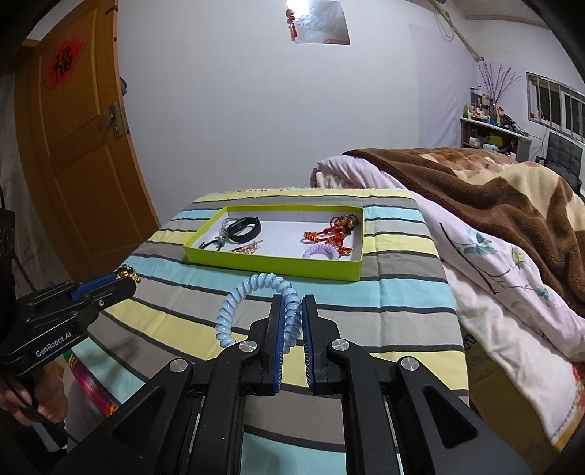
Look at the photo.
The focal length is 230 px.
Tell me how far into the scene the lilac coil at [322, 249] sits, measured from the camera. 0.331m.
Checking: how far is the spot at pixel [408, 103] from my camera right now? 1.350m.
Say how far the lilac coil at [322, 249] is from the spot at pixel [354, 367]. 0.271m.
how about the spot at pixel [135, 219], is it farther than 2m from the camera No.
